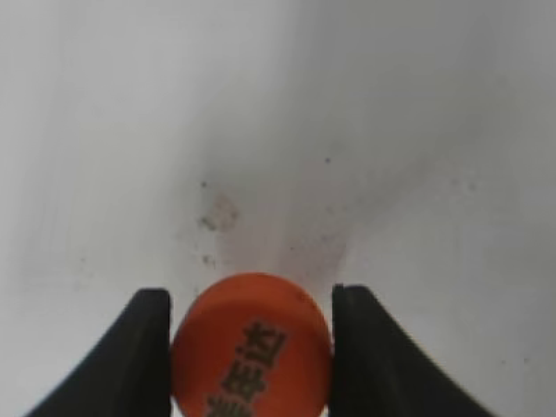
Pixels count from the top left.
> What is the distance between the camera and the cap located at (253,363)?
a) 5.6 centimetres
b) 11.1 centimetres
b
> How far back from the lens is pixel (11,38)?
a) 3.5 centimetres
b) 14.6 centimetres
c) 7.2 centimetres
b
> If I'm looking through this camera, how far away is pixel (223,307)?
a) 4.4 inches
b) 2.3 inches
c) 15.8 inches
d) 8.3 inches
a
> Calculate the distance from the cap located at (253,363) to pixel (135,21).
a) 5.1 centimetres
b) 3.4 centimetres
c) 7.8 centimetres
c
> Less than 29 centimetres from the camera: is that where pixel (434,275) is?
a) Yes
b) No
a
